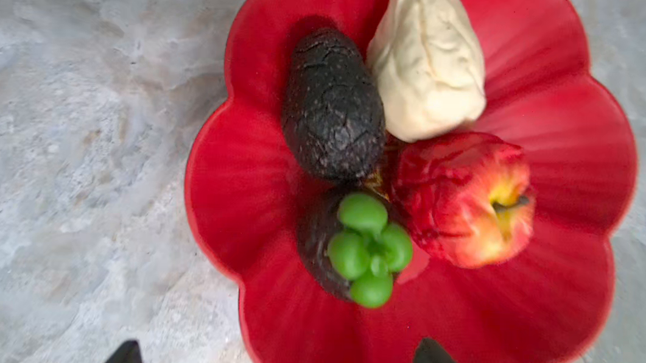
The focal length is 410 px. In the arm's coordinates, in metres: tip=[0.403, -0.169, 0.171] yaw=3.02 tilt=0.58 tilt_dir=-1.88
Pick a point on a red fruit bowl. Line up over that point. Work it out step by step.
Red fruit bowl: at (514, 317)
Spot straight below the gripper: (243, 250)
Offset right in the image ~ 0.160 m
Offset up in the image ~ -0.042 m
Image right, in the arm's axes = (cos(yaw), sin(yaw)) = (cos(3.02), sin(3.02)) = (-0.993, 0.121)
Image up, in the arm's axes = (-sin(yaw), cos(yaw)) = (-0.121, -0.993)
Move = offset right * image right + offset up * image up = 0.160 * (-0.993, 0.121) + (-0.042) * (-0.121, -0.993) = (-0.154, 0.061) m
New position = tip + move = (0.403, -0.169) + (-0.154, 0.061) = (0.249, -0.108) m
Distance to move = sqrt((-0.154)**2 + 0.061**2) = 0.166 m
Already lined up (within 0.02 m)? 0.166 >= 0.02, so no
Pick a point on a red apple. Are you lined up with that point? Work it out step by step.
Red apple: at (462, 190)
Spot straight below the gripper: (243, 250)
Offset right in the image ~ 0.105 m
Offset up in the image ~ 0.029 m
Image right, in the arm's axes = (cos(yaw), sin(yaw)) = (cos(3.02), sin(3.02)) = (-0.993, 0.121)
Image up, in the arm's axes = (-sin(yaw), cos(yaw)) = (-0.121, -0.993)
Move = offset right * image right + offset up * image up = 0.105 * (-0.993, 0.121) + 0.029 * (-0.121, -0.993) = (-0.108, -0.016) m
New position = tip + move = (0.403, -0.169) + (-0.108, -0.016) = (0.295, -0.185) m
Distance to move = sqrt((-0.108)**2 + (-0.016)**2) = 0.109 m
Lined up (within 0.02 m)? 0.109 >= 0.02, so no
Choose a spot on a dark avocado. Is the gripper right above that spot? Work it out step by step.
Dark avocado: at (332, 109)
Spot straight below the gripper: (243, 250)
Offset right in the image ~ 0.043 m
Offset up in the image ~ 0.068 m
Image right, in the arm's axes = (cos(yaw), sin(yaw)) = (cos(3.02), sin(3.02)) = (-0.993, 0.121)
Image up, in the arm's axes = (-sin(yaw), cos(yaw)) = (-0.121, -0.993)
Move = offset right * image right + offset up * image up = 0.043 * (-0.993, 0.121) + 0.068 * (-0.121, -0.993) = (-0.051, -0.062) m
New position = tip + move = (0.403, -0.169) + (-0.051, -0.062) = (0.352, -0.231) m
Distance to move = sqrt((-0.051)**2 + (-0.062)**2) = 0.080 m
Lined up (within 0.02 m)? 0.080 >= 0.02, so no
